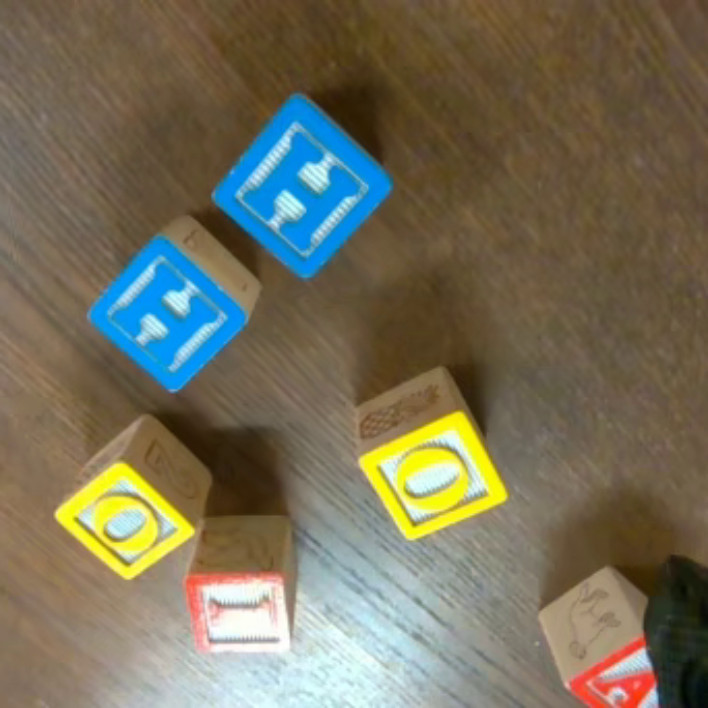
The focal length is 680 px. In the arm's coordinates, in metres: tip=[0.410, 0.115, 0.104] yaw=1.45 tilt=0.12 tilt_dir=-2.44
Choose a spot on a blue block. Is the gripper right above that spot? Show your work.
Blue block: at (164, 313)
Spot straight below the gripper: (304, 350)
Offset right in the image ≈ -0.034 m
Offset up in the image ≈ 0.019 m
Image right, in the arm's axes = (cos(yaw), sin(yaw)) = (cos(1.45), sin(1.45)) = (0.121, 0.993)
Image up, in the arm's axes = (-sin(yaw), cos(yaw)) = (-0.993, 0.121)
Move = offset right × image right + offset up × image up = -0.034 × (0.121, 0.993) + 0.019 × (-0.993, 0.121) = (-0.023, -0.031) m
Goal = tip + move = (0.410, 0.115) + (-0.023, -0.031) = (0.387, 0.084) m
Distance to move = √((-0.023)² + (-0.031)²) = 0.039 m
Lined up (within 0.02 m)? 0.039 ≥ 0.02, so no
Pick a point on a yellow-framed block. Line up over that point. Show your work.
Yellow-framed block: at (450, 508)
Spot straight below the gripper: (304, 350)
Offset right in the image ≈ 0.041 m
Offset up in the image ≈ -0.033 m
Image right, in the arm's axes = (cos(yaw), sin(yaw)) = (cos(1.45), sin(1.45)) = (0.121, 0.993)
Image up, in the arm's axes = (-sin(yaw), cos(yaw)) = (-0.993, 0.121)
Move = offset right × image right + offset up × image up = 0.041 × (0.121, 0.993) + (-0.033) × (-0.993, 0.121) = (0.038, 0.037) m
Goal = tip + move = (0.410, 0.115) + (0.038, 0.037) = (0.448, 0.152) m
Distance to move = √(0.038² + 0.037²) = 0.053 m
Already lined up (within 0.02 m)? 0.053 ≥ 0.02, so no
